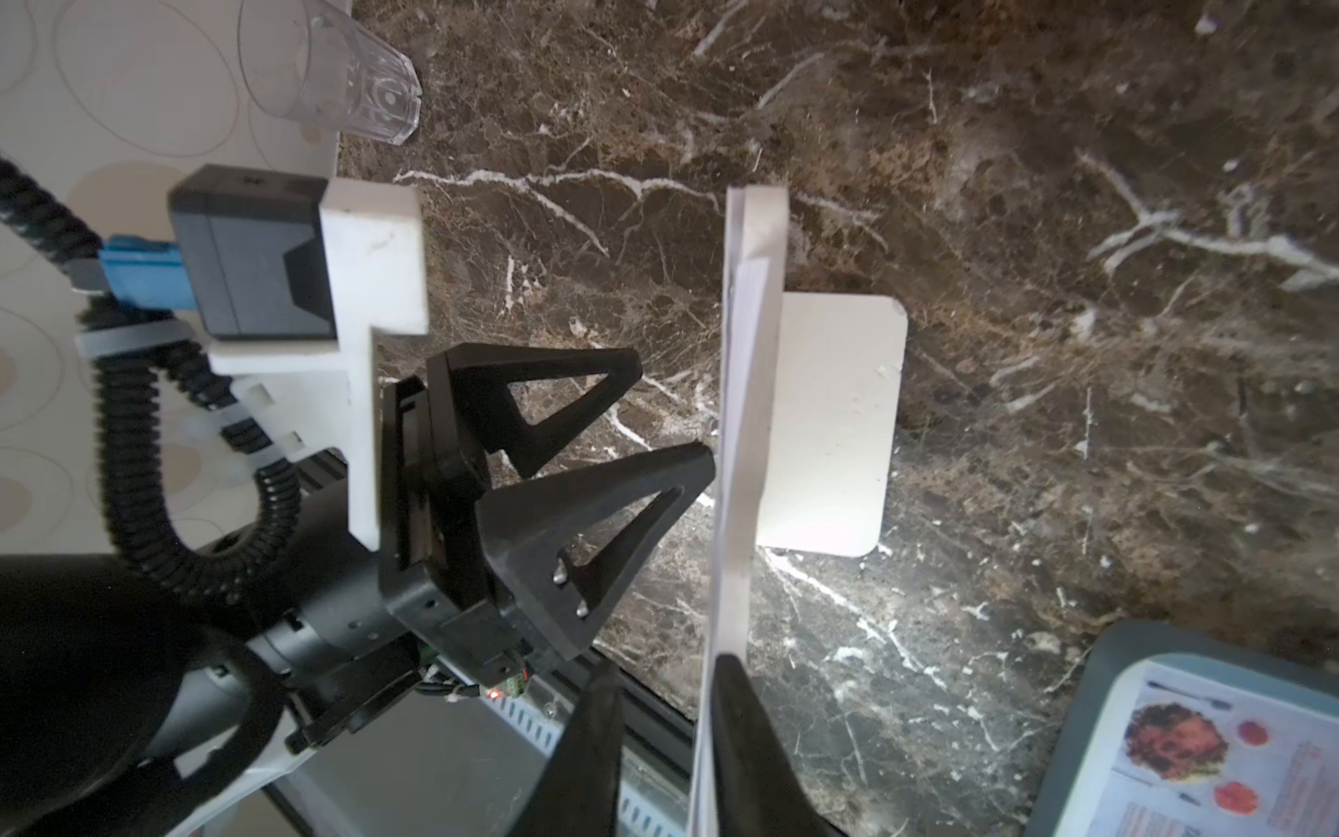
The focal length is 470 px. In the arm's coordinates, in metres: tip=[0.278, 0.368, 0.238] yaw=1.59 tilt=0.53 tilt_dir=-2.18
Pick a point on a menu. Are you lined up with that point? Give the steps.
Menu: pixel (1220, 792)
Where the gripper would land: (820, 451)
Error right in the picture ~ 0.201 m
Error up in the picture ~ -0.146 m
Picture right, in the arm's axes = (cos(yaw), sin(yaw)) = (cos(1.59), sin(1.59)) = (-0.019, 1.000)
Picture up, in the arm's axes = (-sin(yaw), cos(yaw)) = (-1.000, -0.019)
Move = error right * picture right + error up * picture up = 0.201 * (-0.019, 1.000) + (-0.146) * (-1.000, -0.019) = (0.142, 0.204) m
New position = tip + move = (0.278, 0.368) + (0.142, 0.204) = (0.420, 0.572) m
Length of the move = sqrt(0.142**2 + 0.204**2) = 0.249 m
Lined up (within 0.02 m)? 0.249 >= 0.02, so no
